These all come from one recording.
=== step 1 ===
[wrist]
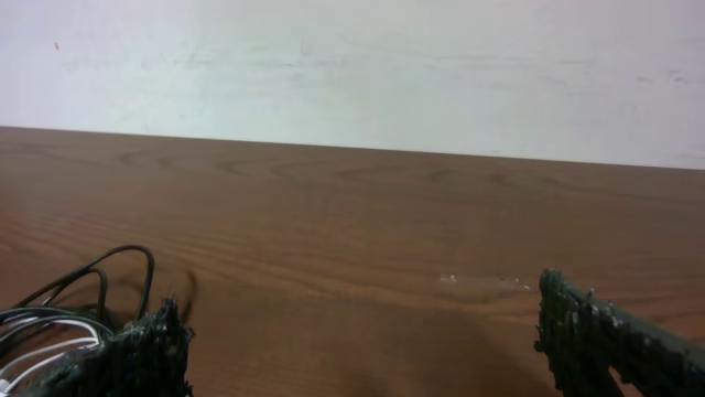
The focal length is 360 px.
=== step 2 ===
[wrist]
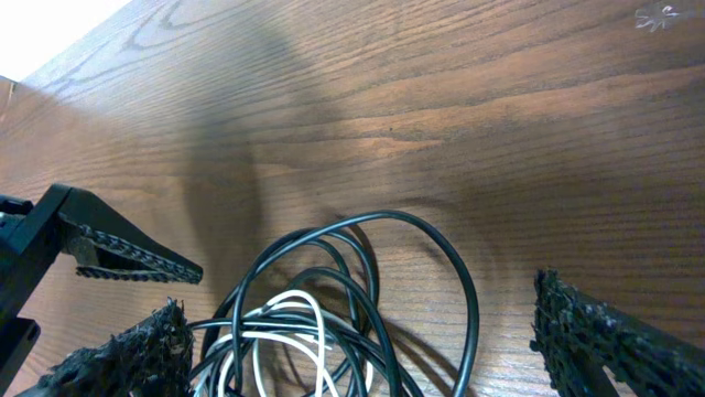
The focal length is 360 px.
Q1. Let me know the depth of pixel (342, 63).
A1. 0.270 m

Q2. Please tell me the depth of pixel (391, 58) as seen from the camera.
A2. 0.246 m

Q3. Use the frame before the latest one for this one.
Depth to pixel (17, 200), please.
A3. 0.494 m

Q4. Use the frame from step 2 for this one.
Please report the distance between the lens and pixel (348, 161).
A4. 0.240 m

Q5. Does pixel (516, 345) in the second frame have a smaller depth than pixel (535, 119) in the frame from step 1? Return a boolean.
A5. true

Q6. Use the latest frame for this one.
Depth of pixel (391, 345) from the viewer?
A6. 0.173 m

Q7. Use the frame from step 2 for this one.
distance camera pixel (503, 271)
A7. 0.172 m

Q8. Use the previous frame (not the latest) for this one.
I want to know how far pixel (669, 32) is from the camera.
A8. 0.471 m

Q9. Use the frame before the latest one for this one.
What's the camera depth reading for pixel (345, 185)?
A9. 0.516 m

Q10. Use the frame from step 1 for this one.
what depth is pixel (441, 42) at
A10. 0.527 m

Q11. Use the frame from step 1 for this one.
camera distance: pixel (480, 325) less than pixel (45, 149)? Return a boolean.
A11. true

